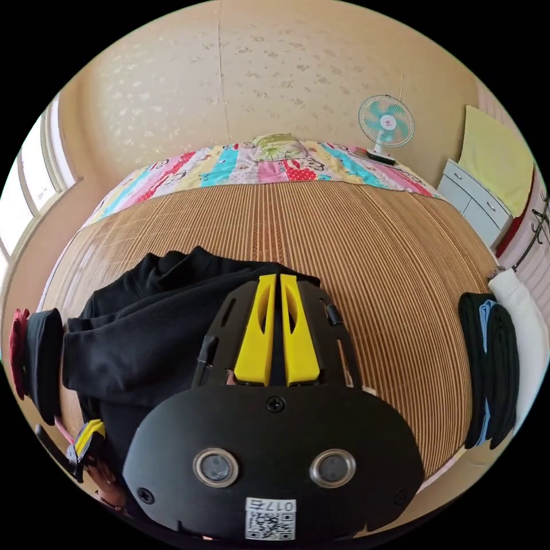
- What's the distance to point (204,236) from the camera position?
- Around 0.349 metres.
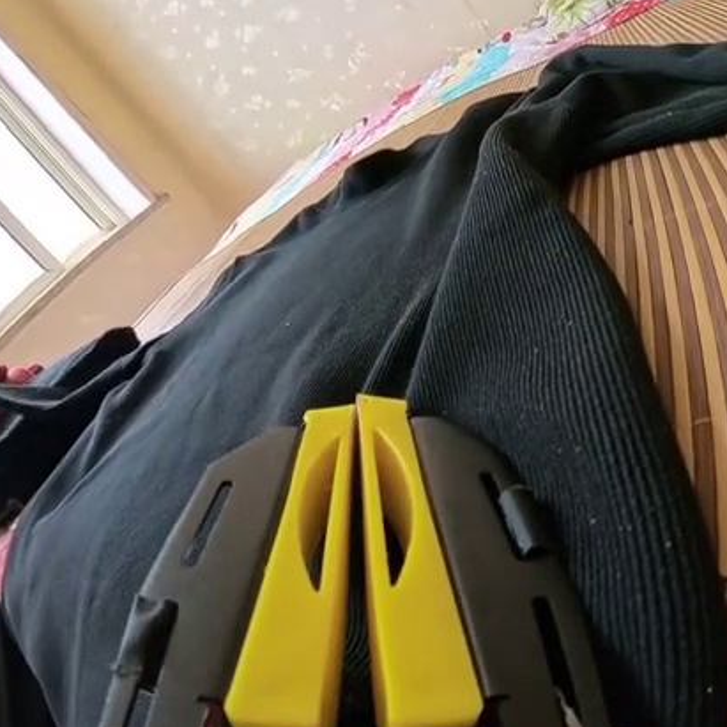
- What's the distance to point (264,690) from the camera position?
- Around 0.056 metres.
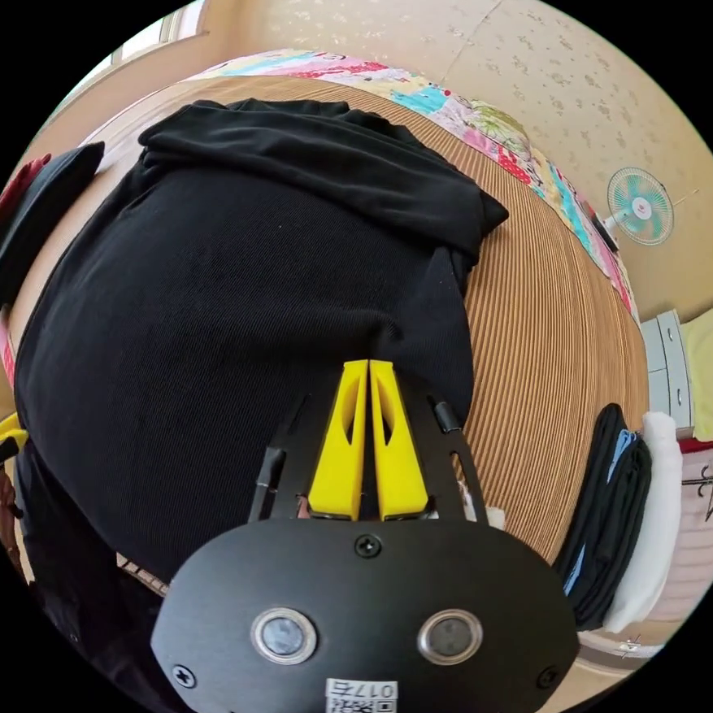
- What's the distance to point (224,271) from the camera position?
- Around 0.159 metres.
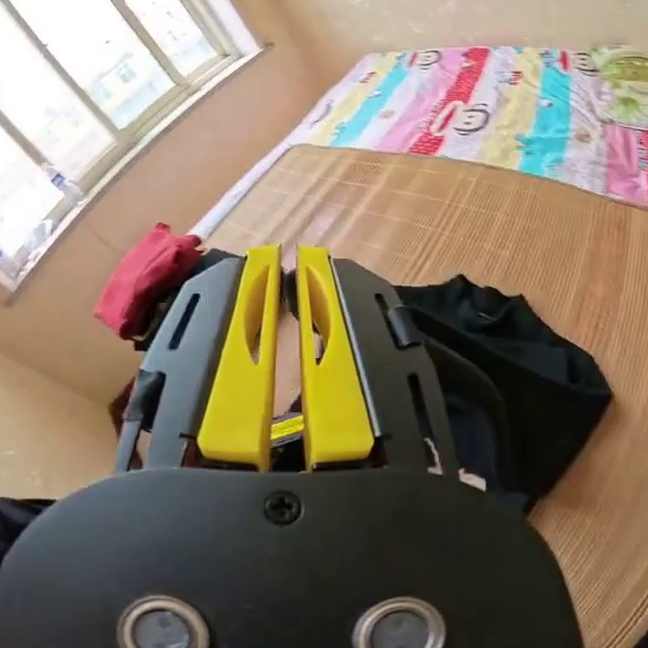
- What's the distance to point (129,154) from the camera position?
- Around 1.227 metres.
